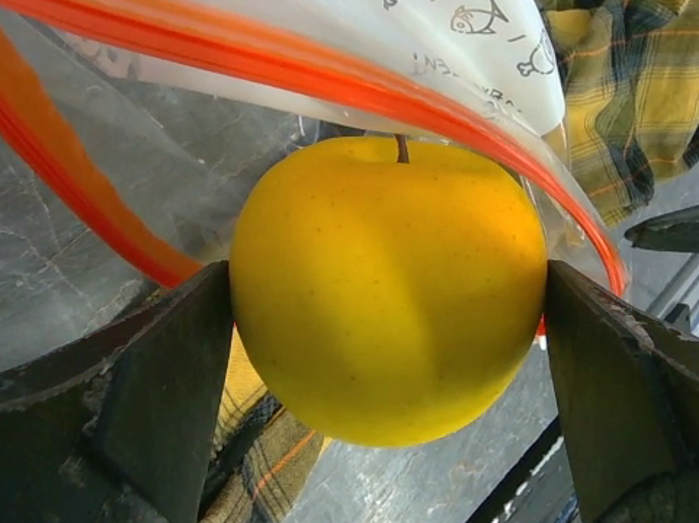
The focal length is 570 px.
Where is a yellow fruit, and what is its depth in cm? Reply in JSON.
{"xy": [390, 278], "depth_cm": 11.1}
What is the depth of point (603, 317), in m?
0.104
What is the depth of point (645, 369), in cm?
8.6
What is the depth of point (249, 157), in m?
0.214
